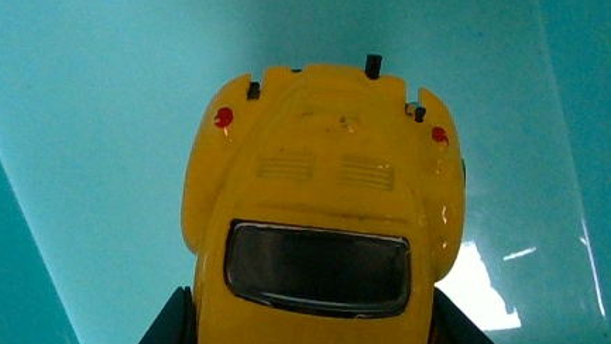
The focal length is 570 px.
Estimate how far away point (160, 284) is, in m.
0.21
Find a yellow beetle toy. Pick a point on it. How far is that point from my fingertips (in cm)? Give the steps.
Where the fingertips would meet: at (294, 294), depth ≈ 10.2 cm
Yellow beetle toy: at (319, 296), depth ≈ 7.8 cm
Forward = object depth − fingertip depth = 7.8 − 10.2 = -2.4 cm
Right of the fingertips ≈ 0.1 cm
Down from the fingertips ≈ -0.5 cm
Distance = √(forward² + right² + down²) = √((-2.4)² + 0.1² + (-0.5)²) = 2.5 cm
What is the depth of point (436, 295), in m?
0.09
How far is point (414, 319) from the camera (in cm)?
7.9
